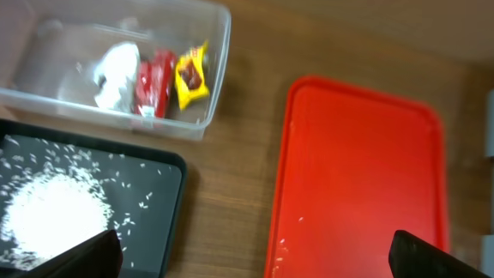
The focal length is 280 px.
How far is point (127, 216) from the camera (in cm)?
37.8
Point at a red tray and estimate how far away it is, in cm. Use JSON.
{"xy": [361, 191], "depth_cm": 45.9}
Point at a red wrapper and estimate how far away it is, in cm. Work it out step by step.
Location: (155, 75)
Edge pixels: (137, 79), (170, 86)
Size in pixels = sqrt((170 - 137)**2 + (86 - 79)**2) = 34 px
True size ~ 4.5 cm
Depth = focal length * true size / size in pixels = 280 * 4.5 / 34 = 37.1 cm
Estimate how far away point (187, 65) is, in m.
0.406
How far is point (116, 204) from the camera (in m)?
0.379
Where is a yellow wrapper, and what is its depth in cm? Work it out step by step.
Location: (191, 87)
Edge pixels: (175, 76), (203, 75)
Size in pixels = sqrt((203 - 175)**2 + (76 - 75)**2) = 28 px
True size ~ 4.4 cm
Depth = focal length * true size / size in pixels = 280 * 4.4 / 28 = 44.0 cm
